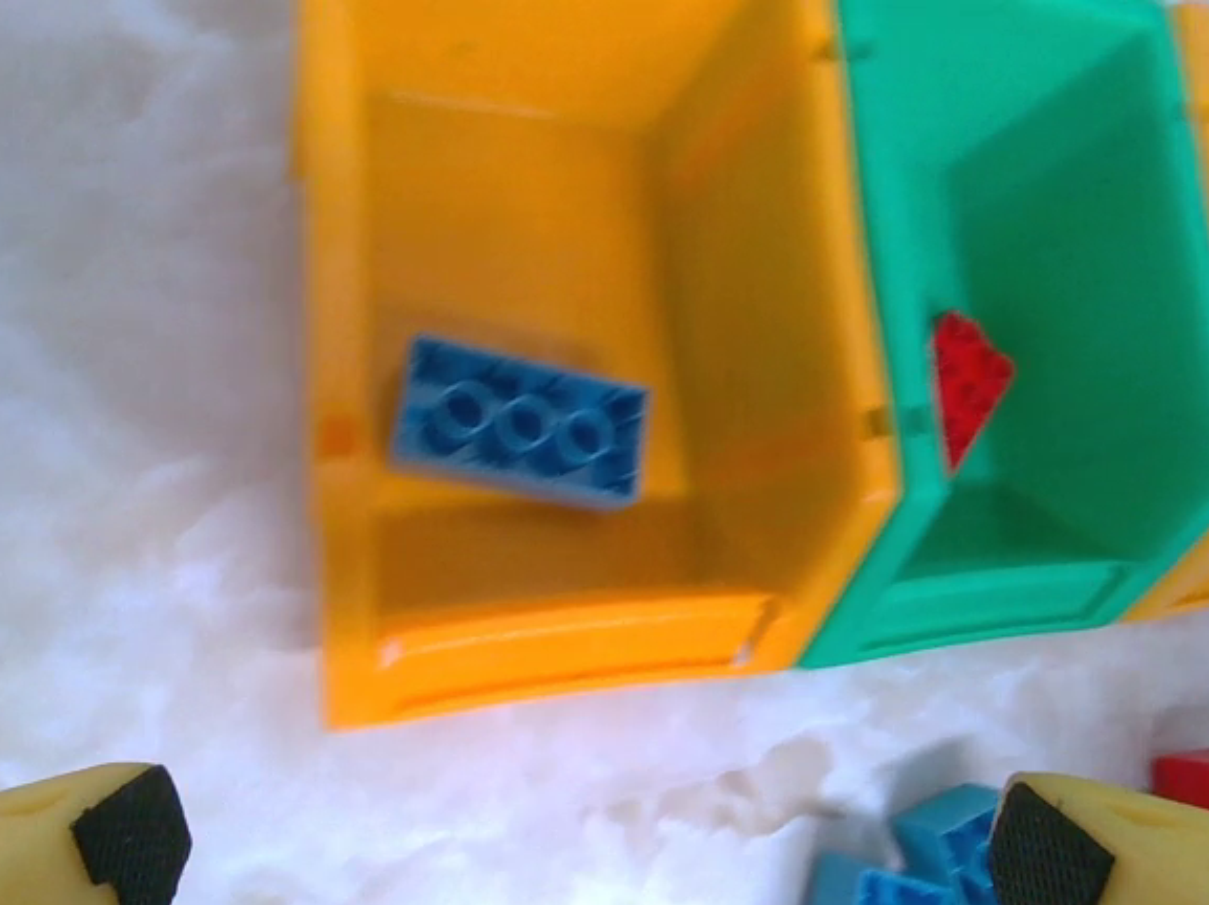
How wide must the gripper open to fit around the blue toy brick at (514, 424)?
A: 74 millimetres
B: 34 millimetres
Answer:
B: 34 millimetres
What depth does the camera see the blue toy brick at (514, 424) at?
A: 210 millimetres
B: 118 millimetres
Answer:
A: 210 millimetres
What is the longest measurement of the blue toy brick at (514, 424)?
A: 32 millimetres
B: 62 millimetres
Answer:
B: 62 millimetres
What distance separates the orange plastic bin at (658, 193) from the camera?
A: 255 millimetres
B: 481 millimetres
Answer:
A: 255 millimetres
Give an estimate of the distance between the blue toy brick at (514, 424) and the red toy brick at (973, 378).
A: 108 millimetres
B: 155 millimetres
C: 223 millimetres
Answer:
B: 155 millimetres
